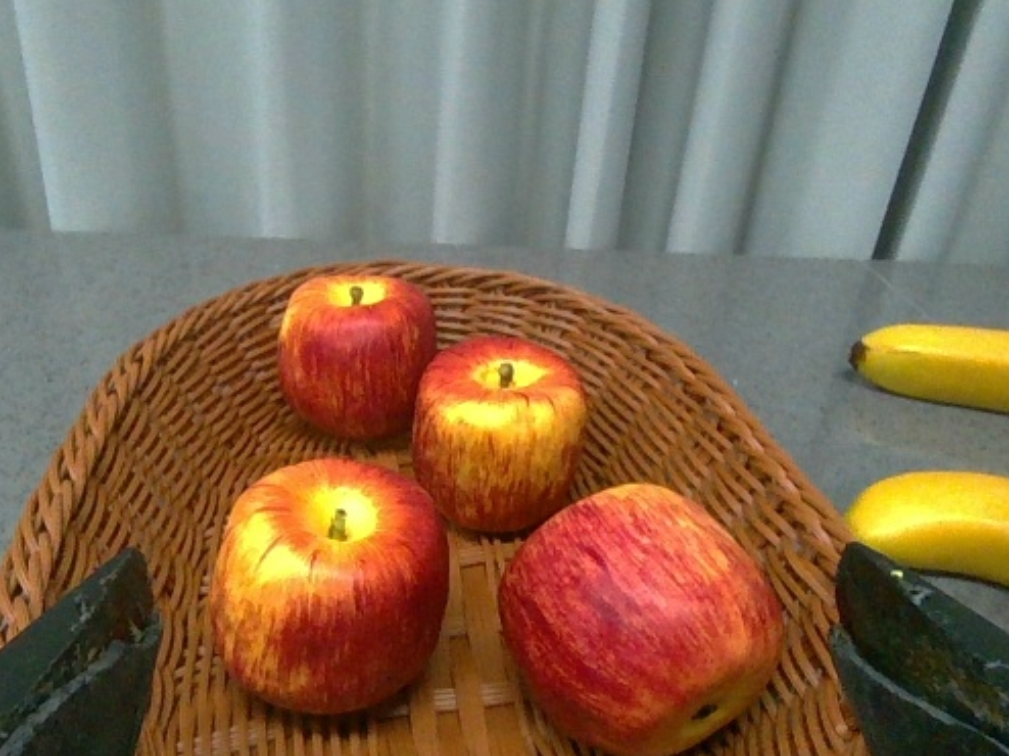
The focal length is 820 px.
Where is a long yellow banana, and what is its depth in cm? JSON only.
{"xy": [952, 364], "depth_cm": 42.5}
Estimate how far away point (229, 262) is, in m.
0.592
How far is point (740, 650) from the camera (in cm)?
19.6
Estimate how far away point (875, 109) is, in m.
0.576
